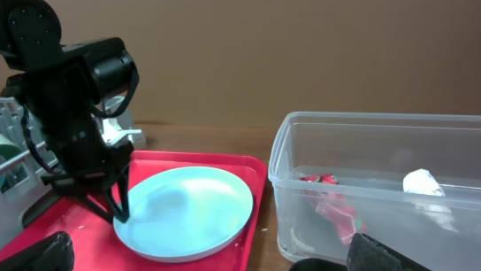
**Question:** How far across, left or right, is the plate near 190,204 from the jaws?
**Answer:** Probably 30 mm left.

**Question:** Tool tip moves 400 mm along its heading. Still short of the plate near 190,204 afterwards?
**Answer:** No.

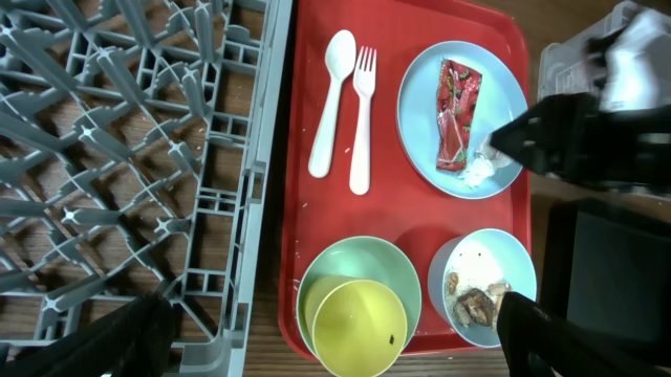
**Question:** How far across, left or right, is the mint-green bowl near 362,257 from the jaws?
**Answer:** Probably 26 mm right.

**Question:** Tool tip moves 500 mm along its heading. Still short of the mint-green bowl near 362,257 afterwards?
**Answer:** No.

